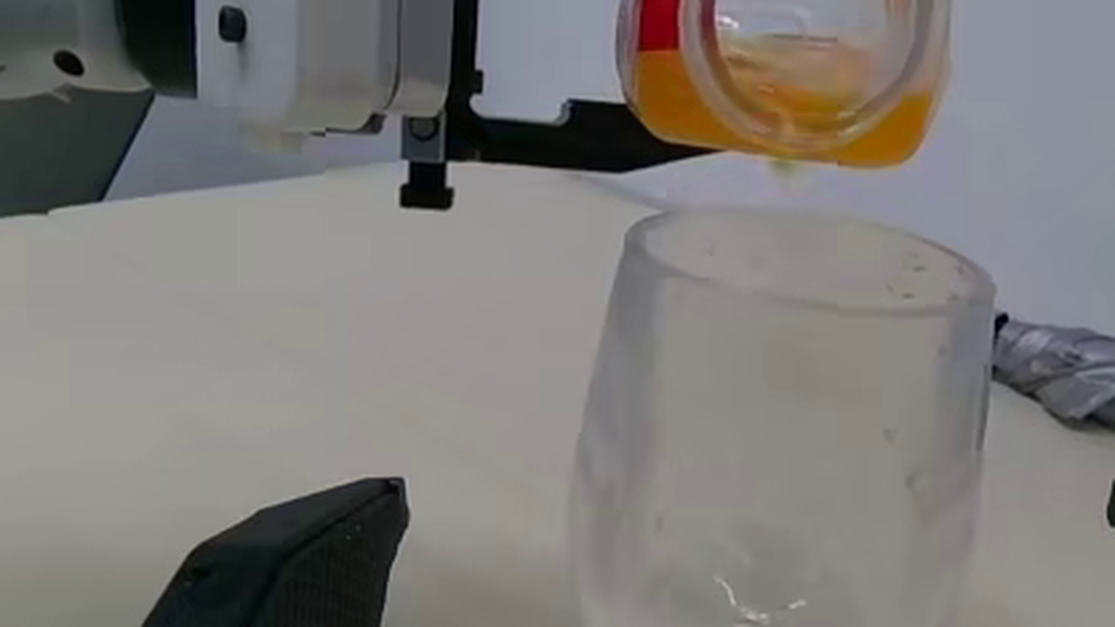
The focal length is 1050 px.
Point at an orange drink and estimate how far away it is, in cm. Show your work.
Location: (774, 102)
Endpoints: (621, 10), (948, 38)
Size in the image = sqrt((948 - 621)^2 + (38 - 10)^2) = 328 px
True size ≈ 5.5 cm
Depth = focal length * true size / size in the image = 1050 * 5.5 / 328 = 17.6 cm
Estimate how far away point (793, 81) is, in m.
0.174
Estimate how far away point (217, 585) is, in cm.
7.3
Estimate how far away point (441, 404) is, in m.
0.494
